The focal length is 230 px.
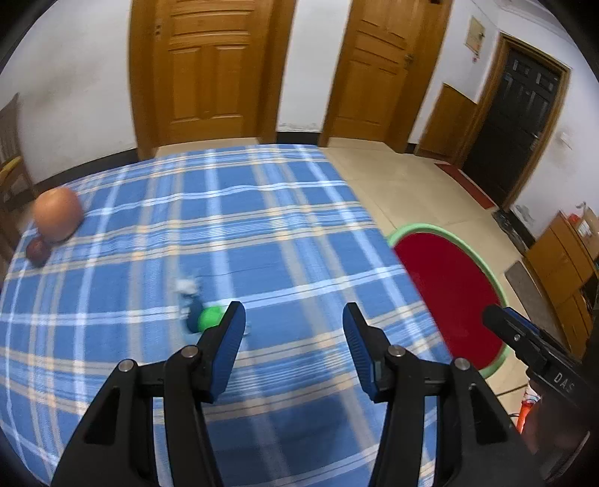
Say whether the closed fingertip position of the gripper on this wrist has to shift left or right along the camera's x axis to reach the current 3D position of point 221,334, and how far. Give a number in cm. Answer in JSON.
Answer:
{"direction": "left", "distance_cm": 3.1}

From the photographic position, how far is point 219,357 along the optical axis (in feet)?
0.25

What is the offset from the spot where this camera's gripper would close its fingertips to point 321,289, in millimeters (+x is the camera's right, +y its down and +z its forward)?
(22, 2, 71)

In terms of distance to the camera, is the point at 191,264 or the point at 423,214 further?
the point at 423,214

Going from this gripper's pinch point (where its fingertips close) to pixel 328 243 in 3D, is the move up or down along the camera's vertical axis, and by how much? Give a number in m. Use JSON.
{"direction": "up", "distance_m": 0.039}

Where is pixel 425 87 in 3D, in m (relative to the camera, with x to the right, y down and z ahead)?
(1.139, -1.416, 1.429)

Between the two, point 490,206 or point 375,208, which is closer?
point 375,208

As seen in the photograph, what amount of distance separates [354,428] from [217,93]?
1779 mm

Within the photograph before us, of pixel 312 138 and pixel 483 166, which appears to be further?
pixel 483 166

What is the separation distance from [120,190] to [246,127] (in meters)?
1.56

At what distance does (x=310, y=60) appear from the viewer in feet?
3.64

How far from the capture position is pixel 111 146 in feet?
3.42

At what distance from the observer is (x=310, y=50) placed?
105.4 centimetres

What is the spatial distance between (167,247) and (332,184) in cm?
22.5

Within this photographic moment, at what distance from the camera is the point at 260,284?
19.6cm

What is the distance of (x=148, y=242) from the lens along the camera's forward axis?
202mm

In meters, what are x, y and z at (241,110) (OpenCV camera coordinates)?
(-0.408, -1.012, 1.444)

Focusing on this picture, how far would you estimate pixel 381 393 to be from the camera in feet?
0.21

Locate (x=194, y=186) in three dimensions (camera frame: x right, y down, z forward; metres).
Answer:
(-0.132, -0.079, 0.268)

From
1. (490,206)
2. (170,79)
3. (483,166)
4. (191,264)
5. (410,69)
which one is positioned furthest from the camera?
(483,166)

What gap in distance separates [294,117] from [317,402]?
5.419ft

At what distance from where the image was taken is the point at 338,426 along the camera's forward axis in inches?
4.97

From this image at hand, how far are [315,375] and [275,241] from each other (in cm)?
13.3

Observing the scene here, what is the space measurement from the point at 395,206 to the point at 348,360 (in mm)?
1337

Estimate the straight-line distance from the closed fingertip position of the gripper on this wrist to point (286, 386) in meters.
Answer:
0.07

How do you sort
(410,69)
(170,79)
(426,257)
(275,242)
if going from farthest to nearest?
(410,69) → (170,79) → (426,257) → (275,242)

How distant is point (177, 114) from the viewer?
50.68 inches
